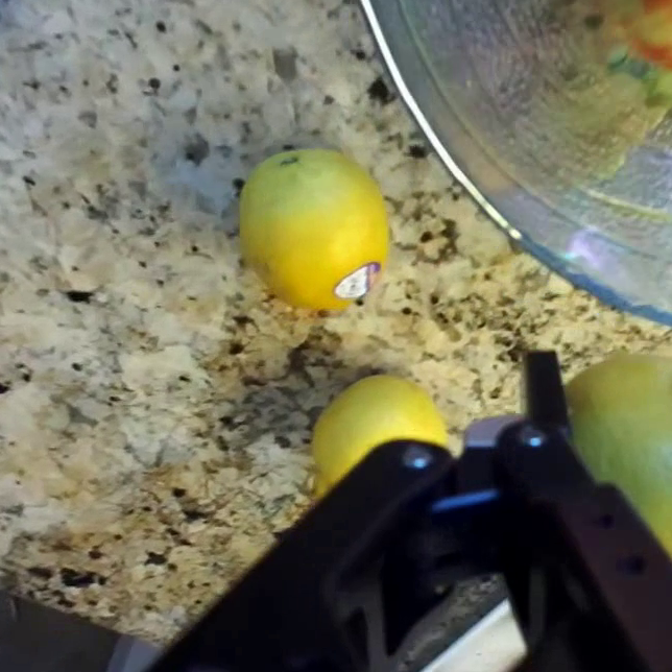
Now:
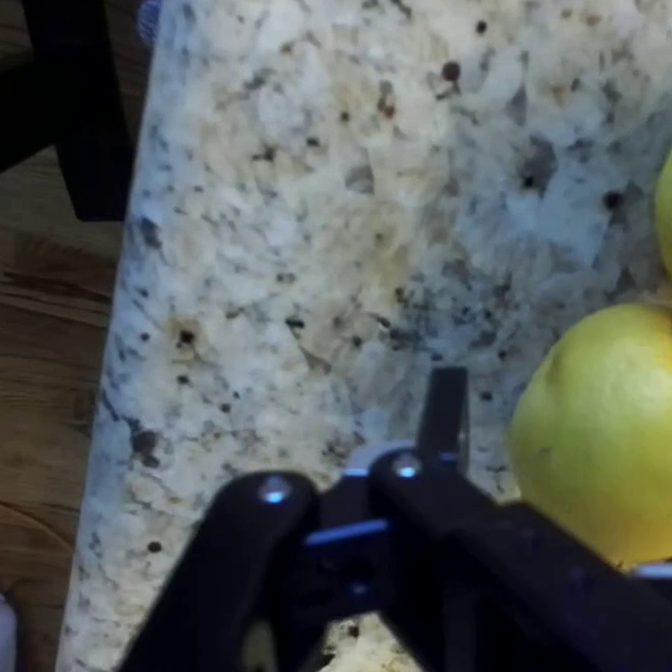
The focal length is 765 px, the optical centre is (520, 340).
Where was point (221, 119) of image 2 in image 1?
[9, 57]
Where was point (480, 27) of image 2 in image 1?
[175, 67]
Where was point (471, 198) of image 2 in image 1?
[153, 152]
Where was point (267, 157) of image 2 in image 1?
[34, 86]
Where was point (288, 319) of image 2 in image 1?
[24, 177]
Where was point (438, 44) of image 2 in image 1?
[150, 67]
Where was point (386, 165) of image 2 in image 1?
[106, 117]
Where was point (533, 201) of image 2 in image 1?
[191, 167]
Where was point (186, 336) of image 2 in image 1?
out of view
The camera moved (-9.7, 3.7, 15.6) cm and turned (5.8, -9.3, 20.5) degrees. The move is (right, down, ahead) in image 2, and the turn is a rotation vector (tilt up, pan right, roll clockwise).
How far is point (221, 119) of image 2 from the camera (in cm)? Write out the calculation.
Same point in image 1: (9, 57)
Lens distortion: small
Without the rotation = (9, 57) rotated by (-5.8, 9.3, -20.5) degrees = (134, 315)
Parallax in y = 315 - 119 = 196 px
Pixels from centre = 315 - 340 = -25 px
Depth = (focal length × move down - pixels from centre × move ahead) / parallax = (765 × 3.7 - (-25) × 15.6) / 196 = (2830.5 - (-390)) / 196 = 3220.5 / 196 = 16.4 cm
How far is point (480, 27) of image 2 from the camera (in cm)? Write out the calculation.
Same point in image 1: (175, 67)
Lens distortion: small
Without the rotation = (175, 67) rotated by (-5.8, 9.3, -20.5) degrees = (266, 268)
Parallax in y = 268 - 27 = 241 px
Pixels from centre = 268 - 340 = -72 px
Depth = (focal length × move down - pixels from centre × move ahead) / parallax = (765 × 3.7 - (-72) × 15.6) / 241 = (2830.5 - (-1123.2)) / 241 = 3953.7 / 241 = 16.4 cm
